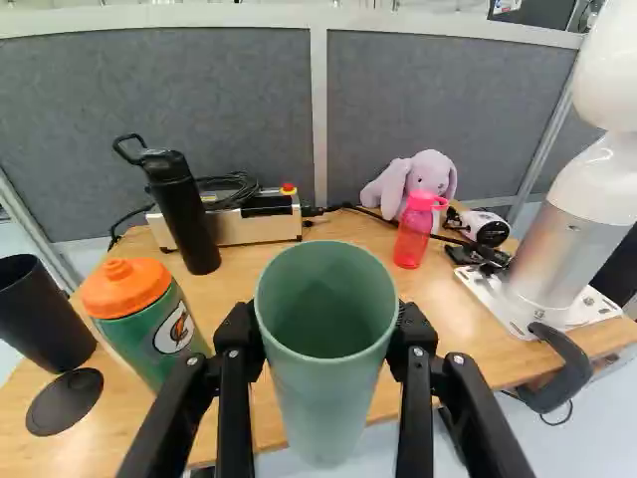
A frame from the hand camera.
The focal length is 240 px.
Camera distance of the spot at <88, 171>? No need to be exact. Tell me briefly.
Along the camera's viewing axis, the spot at <88, 171> is 63cm out.
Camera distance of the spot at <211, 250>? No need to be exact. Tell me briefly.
Along the camera's viewing axis, the spot at <211, 250> is 52cm out.
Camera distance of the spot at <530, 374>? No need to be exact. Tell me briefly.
Along the camera's viewing axis, the spot at <530, 374> is 35cm out.
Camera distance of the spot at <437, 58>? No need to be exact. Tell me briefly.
Along the camera's viewing axis, the spot at <437, 58> is 66cm out.
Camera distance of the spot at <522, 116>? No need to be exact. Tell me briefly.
Along the camera's viewing axis, the spot at <522, 116> is 80cm out.
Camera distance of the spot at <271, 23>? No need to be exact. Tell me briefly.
Along the camera's viewing axis, the spot at <271, 23> is 55cm out.
